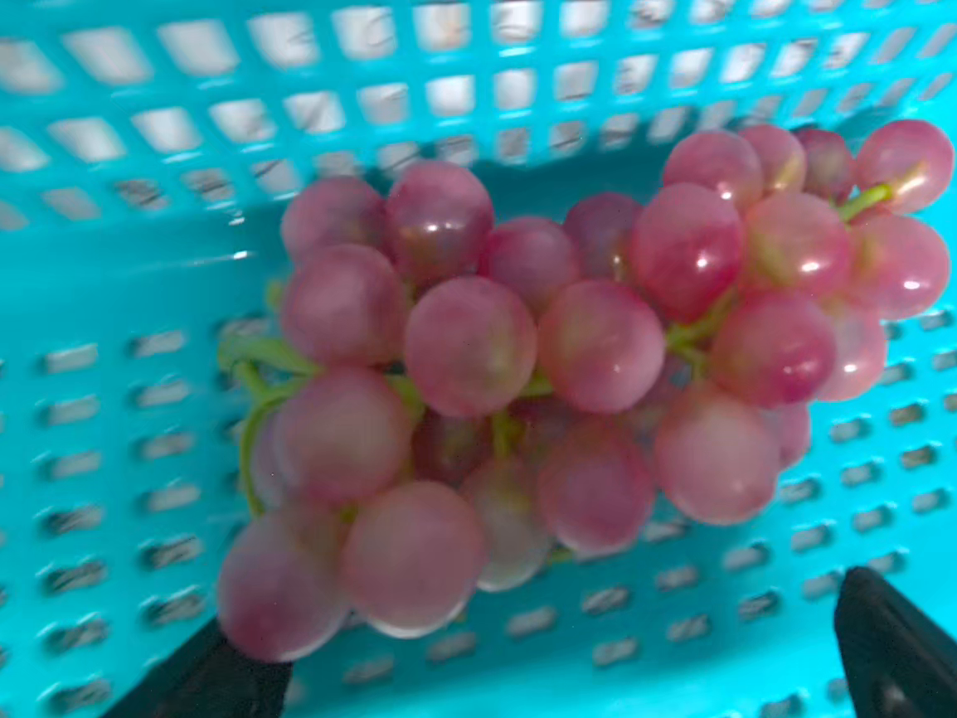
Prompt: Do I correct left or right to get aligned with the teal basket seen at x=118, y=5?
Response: Left

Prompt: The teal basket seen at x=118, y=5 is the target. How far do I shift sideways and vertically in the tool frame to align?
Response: Left: 6.2 centimeters, then up: 8.6 centimeters

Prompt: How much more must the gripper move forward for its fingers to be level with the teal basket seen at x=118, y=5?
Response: About 2.1 centimeters

